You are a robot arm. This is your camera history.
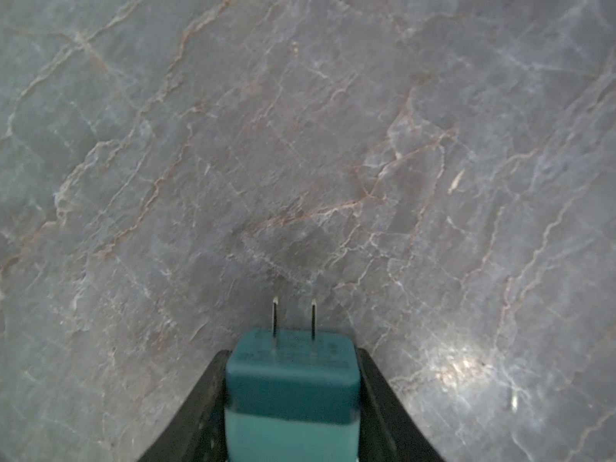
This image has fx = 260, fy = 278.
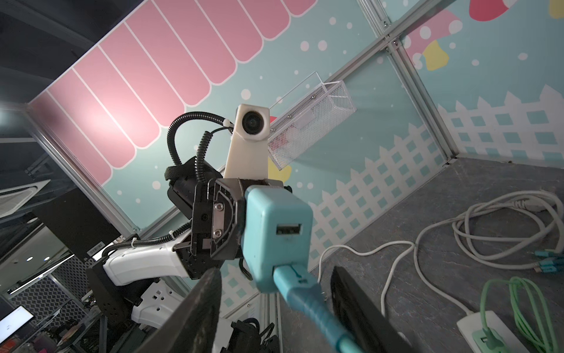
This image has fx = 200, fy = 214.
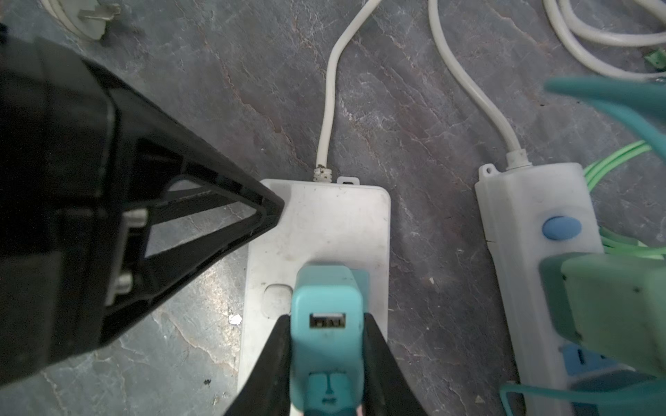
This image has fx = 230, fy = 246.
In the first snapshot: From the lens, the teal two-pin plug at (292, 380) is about 0.077 meters away.
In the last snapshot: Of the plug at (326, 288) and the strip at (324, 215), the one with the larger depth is the strip.
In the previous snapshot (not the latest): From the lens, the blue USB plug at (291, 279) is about 0.088 meters away.
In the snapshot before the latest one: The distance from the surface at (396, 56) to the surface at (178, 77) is 0.681 meters.
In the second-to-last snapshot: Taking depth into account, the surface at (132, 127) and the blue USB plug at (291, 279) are 0.741 meters apart.
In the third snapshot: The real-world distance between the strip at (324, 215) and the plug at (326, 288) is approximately 0.050 meters.
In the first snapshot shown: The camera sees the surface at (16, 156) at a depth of 0.105 meters.
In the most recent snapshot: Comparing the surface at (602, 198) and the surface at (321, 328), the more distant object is the surface at (602, 198).
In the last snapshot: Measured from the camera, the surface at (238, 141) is 0.161 meters away.
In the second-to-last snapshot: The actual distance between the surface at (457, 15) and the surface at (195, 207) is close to 0.647 meters.
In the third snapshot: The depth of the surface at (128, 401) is 0.142 meters.
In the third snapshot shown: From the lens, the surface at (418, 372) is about 0.152 meters away.
